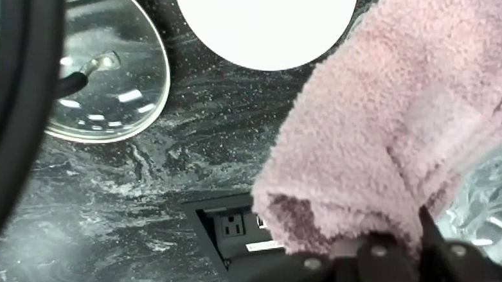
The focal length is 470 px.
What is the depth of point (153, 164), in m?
0.470
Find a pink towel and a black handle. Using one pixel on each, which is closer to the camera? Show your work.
Pink towel: pixel (481, 42), depth ≈ 15.8 cm
Black handle: pixel (72, 83), depth ≈ 33.9 cm
Depths: 15.8 < 33.9
Closer to the camera: pink towel
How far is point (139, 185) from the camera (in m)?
0.490
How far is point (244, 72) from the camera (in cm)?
40.1
